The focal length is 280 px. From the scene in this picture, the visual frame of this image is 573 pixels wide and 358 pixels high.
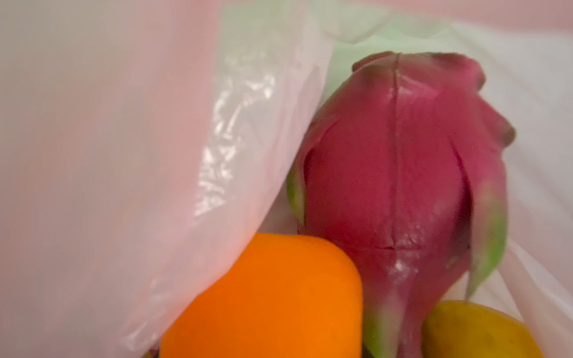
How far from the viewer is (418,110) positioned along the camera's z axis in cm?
9.0

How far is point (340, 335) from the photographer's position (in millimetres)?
66

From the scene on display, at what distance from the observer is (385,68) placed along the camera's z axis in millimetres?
93

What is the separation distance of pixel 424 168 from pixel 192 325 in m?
0.077

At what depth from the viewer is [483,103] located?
99 millimetres

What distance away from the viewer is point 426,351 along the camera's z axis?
0.131 meters

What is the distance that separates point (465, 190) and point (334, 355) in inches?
2.35

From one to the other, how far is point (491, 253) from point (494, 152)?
29mm

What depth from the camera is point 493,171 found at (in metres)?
0.089

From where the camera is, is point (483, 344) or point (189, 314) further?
point (483, 344)

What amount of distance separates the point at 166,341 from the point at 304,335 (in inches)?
1.29

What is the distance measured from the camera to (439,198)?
88 millimetres

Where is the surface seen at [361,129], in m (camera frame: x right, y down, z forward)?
(0.023, -0.015, 0.090)

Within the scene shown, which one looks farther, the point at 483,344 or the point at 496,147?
the point at 483,344

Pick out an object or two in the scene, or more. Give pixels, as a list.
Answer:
- held orange [259, 334]

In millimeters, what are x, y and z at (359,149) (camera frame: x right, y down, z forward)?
(22, -9, 90)

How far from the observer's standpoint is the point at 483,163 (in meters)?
0.089

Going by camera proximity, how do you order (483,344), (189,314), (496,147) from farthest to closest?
(483,344), (496,147), (189,314)
